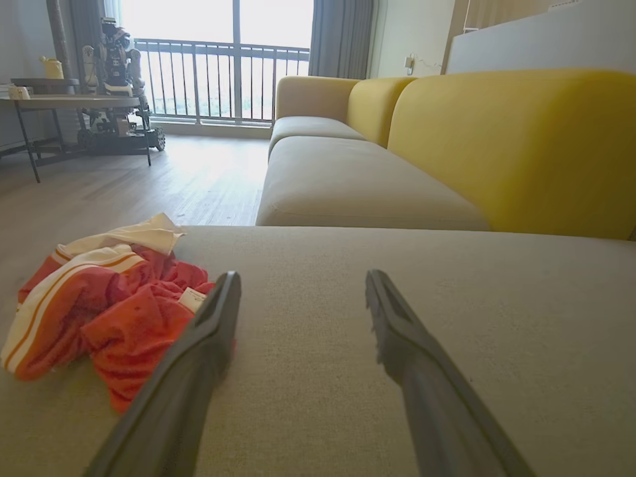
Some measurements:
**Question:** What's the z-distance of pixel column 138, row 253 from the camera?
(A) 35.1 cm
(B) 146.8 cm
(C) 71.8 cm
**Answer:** (A)

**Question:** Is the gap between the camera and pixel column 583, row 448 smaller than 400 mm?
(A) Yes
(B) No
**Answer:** (A)

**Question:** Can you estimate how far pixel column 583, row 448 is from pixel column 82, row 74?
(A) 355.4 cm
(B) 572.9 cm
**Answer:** (A)

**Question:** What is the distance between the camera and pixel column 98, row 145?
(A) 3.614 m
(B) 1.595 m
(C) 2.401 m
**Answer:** (C)

